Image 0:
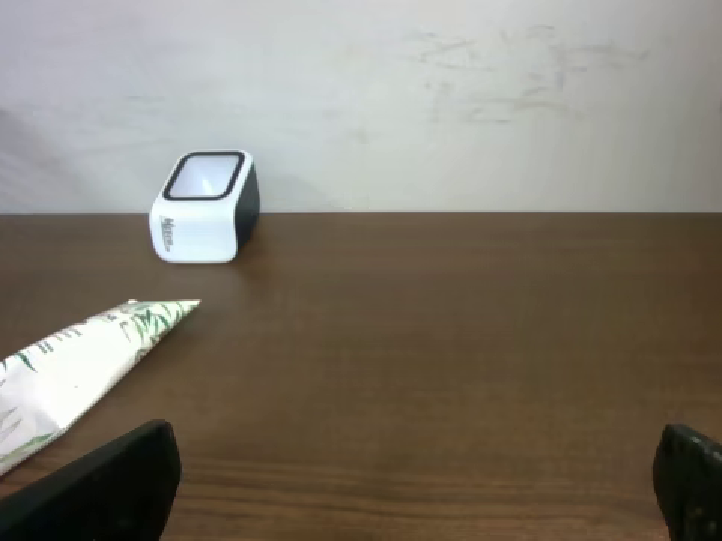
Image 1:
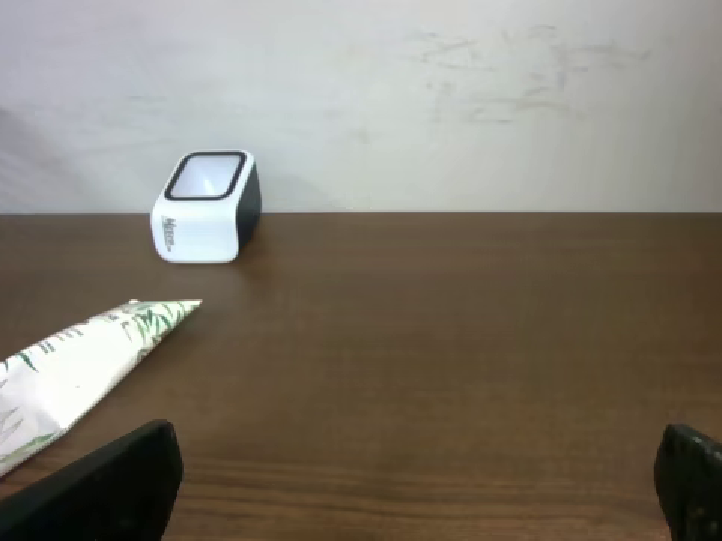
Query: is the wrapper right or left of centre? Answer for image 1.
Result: Left.
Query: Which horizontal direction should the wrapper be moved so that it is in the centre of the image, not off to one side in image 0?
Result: Right.
